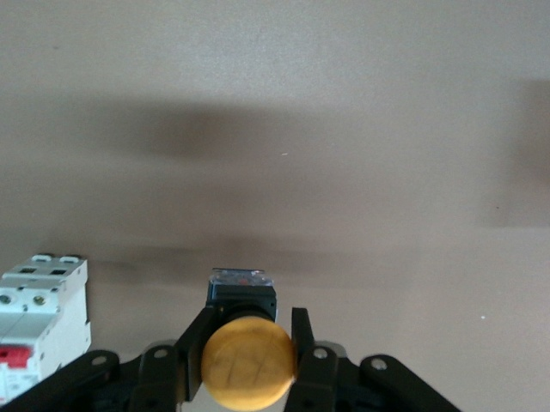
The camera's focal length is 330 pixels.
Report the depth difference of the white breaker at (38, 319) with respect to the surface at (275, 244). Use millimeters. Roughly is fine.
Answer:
-59 mm
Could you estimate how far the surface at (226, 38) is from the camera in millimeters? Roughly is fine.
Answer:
198 mm
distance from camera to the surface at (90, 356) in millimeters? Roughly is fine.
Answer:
111 mm
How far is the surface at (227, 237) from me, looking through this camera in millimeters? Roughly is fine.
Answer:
239 mm
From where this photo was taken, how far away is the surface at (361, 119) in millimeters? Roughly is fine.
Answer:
225 mm
